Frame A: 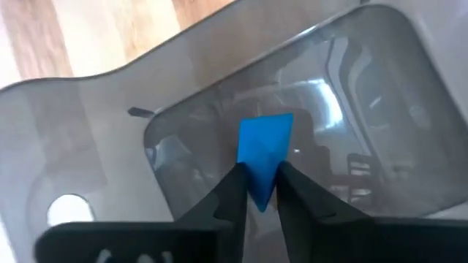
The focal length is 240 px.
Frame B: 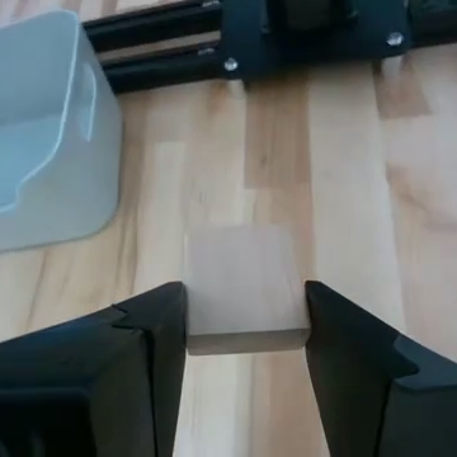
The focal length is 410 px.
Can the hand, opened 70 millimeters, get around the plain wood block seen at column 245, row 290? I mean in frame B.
yes

